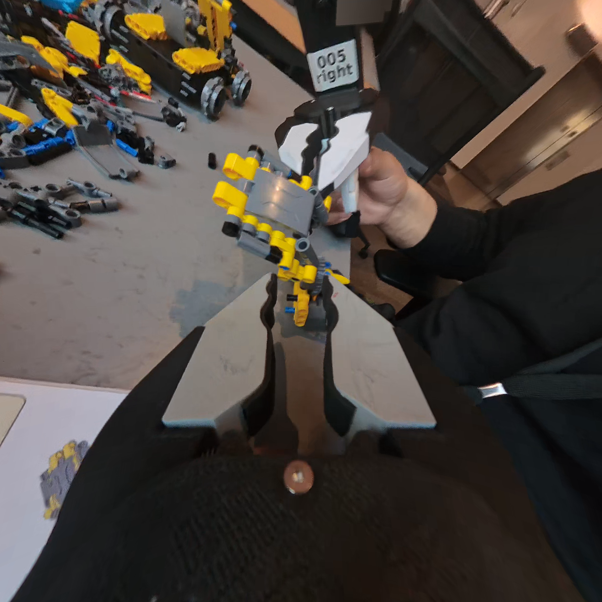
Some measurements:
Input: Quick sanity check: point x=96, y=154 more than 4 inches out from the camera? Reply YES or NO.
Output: YES
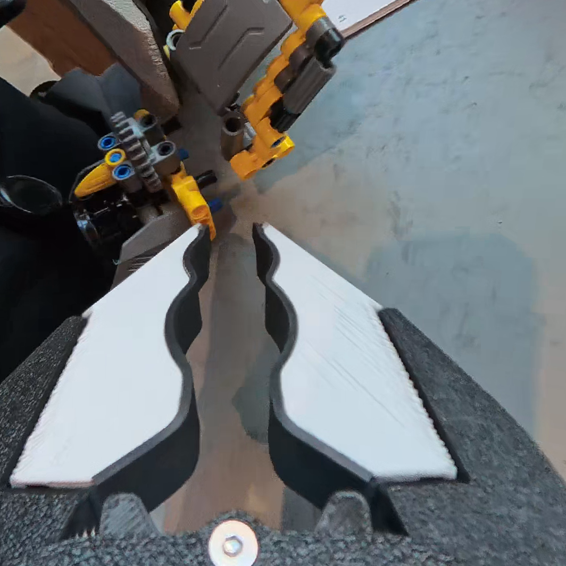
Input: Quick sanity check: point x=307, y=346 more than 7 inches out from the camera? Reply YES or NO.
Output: NO
